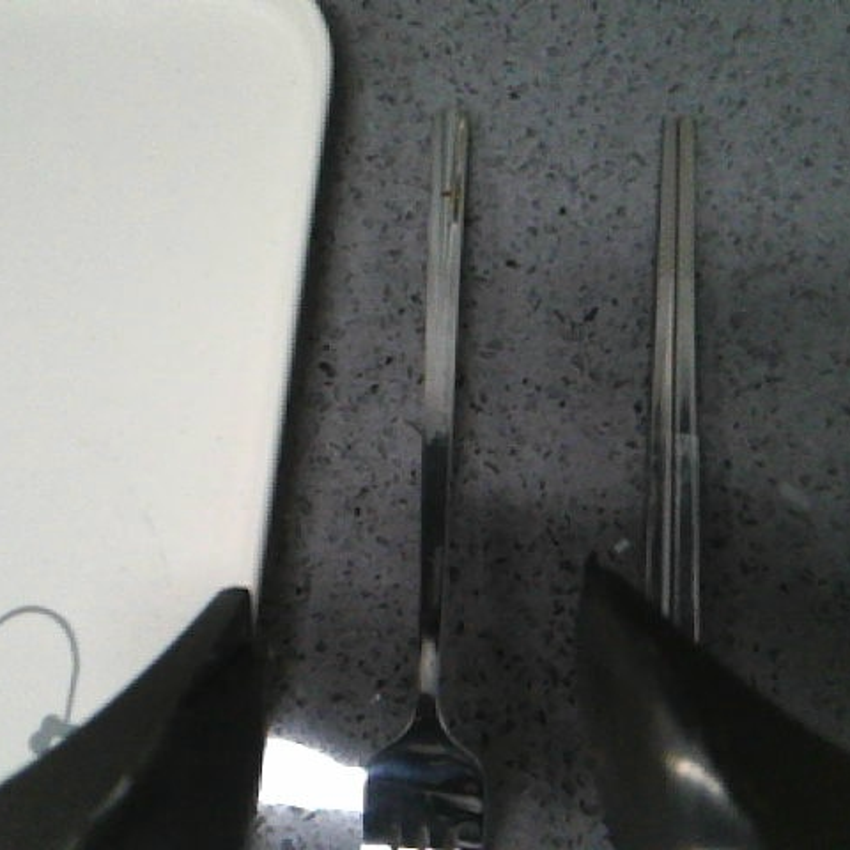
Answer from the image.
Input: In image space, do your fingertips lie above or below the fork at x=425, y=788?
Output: above
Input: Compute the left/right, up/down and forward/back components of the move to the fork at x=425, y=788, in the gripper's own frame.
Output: 0.1 cm right, then 5.7 cm down, then 3.4 cm forward
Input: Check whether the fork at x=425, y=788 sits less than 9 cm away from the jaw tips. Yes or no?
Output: yes
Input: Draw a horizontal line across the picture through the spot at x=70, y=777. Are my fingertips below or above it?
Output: above
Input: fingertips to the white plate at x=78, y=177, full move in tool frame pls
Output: 8.2 cm left, then 4.8 cm up, then 12.0 cm forward
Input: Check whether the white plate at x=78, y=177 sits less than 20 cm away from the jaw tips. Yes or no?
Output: yes
